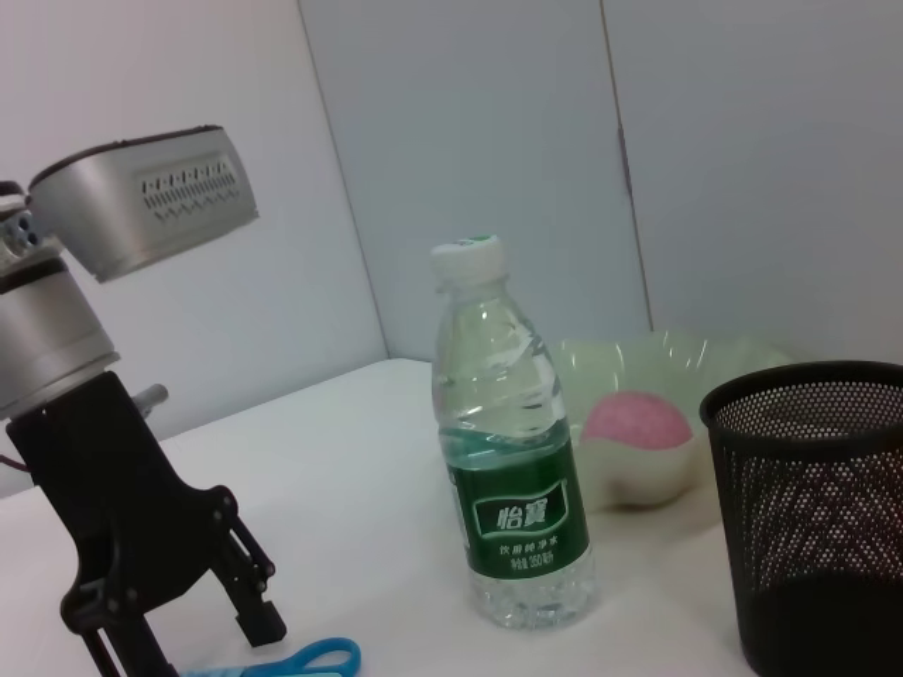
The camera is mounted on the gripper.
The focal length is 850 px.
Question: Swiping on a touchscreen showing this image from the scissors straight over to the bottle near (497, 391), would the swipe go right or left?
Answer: right

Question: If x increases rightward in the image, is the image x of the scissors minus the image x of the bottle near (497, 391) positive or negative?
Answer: negative

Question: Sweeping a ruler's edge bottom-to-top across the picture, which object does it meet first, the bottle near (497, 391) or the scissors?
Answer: the scissors

